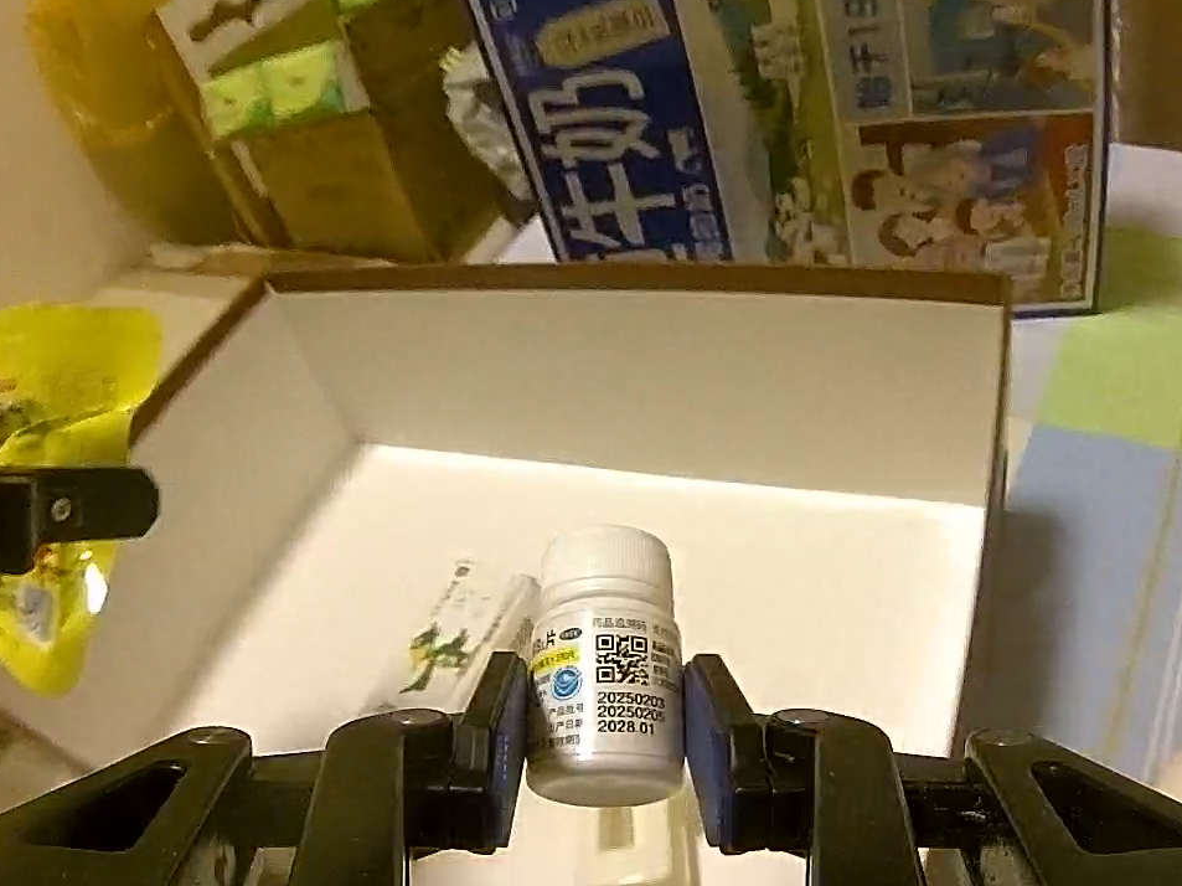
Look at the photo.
the white pill bottle width, estimated:
0.022 m.
depth at the yellow pouch at 58,376:
0.228 m.
depth to the tall blue milk carton case:
0.367 m.
